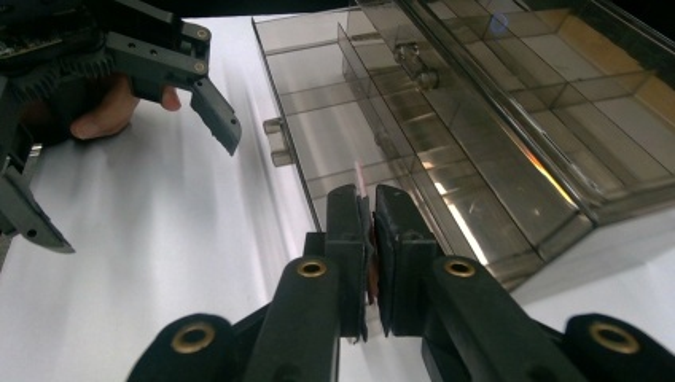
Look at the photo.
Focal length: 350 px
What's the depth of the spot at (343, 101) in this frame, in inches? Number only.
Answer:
11.6
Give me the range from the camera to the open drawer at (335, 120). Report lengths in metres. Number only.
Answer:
0.282
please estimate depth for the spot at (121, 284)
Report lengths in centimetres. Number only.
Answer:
18.9
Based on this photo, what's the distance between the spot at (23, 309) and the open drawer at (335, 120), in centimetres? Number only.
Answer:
22.6
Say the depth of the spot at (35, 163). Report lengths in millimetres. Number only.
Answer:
233
